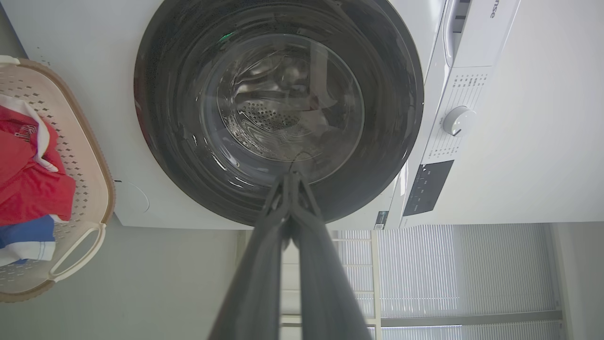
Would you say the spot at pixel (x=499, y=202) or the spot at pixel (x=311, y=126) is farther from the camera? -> My answer is the spot at pixel (x=499, y=202).
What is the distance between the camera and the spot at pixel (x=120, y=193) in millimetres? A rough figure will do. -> Roughly 548 mm from the viewpoint.
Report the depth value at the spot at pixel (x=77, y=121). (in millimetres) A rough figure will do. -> About 375 mm.
